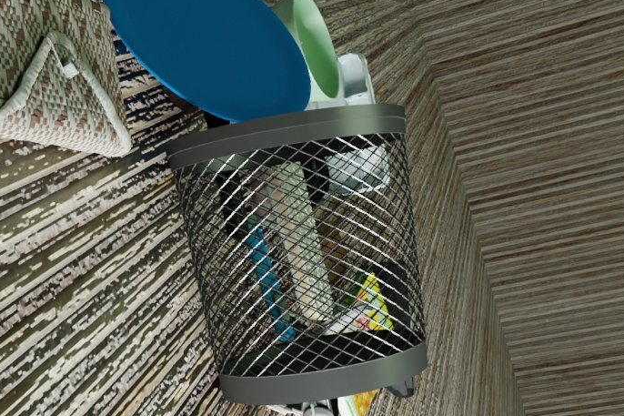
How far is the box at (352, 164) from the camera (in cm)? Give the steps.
Edges: (338, 57), (368, 191)
Actual size across the view: about 19.8 cm
Apparent size = sqrt((368 - 338)^2 + (191 - 57)^2) = 137 px
Focal length: about 830 px
Depth = focal length * actual size / apparent size = 830 * 19.8 / 137 = 120.0 cm
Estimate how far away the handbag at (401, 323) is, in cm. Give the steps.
Edges: (384, 262), (409, 397)
Actual size across the view: about 21.9 cm
Apparent size = sqrt((409 - 384)^2 + (397 - 262)^2) = 137 px
Depth = focal length * actual size / apparent size = 830 * 21.9 / 137 = 132.7 cm
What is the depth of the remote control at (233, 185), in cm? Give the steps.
Edges: (216, 116), (241, 239)
Actual size across the view: about 13.2 cm
Apparent size = sqrt((241 - 216)^2 + (239 - 116)^2) = 126 px
Depth = focal length * actual size / apparent size = 830 * 13.2 / 126 = 87.0 cm
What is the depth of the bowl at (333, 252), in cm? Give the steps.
Edges: (325, 221), (339, 286)
Actual size across the view: about 9.2 cm
Apparent size = sqrt((339 - 325)^2 + (286 - 221)^2) = 66 px
Depth = focal length * actual size / apparent size = 830 * 9.2 / 66 = 115.7 cm
